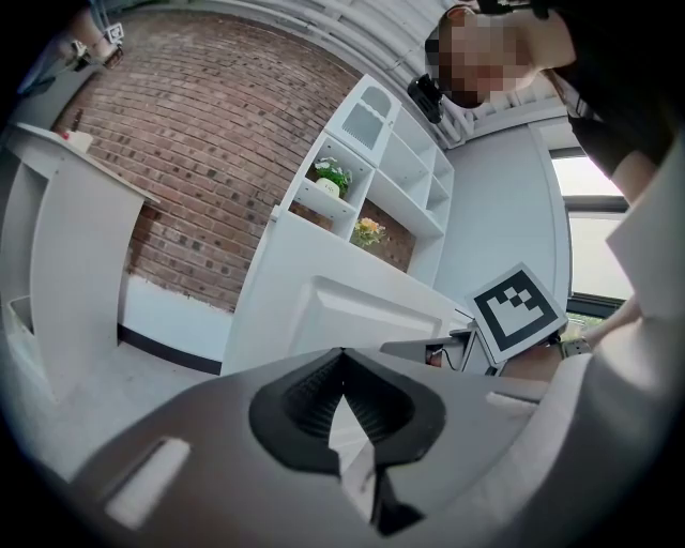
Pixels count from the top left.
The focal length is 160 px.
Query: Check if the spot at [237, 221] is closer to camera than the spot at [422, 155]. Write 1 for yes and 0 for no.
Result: 1
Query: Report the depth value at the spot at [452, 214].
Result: Around 1330 mm.
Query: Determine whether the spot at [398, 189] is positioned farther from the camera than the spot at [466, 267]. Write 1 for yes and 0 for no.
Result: 0
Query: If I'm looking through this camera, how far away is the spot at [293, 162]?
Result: About 800 mm.
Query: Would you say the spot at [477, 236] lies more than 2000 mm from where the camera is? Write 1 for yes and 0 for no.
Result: 0
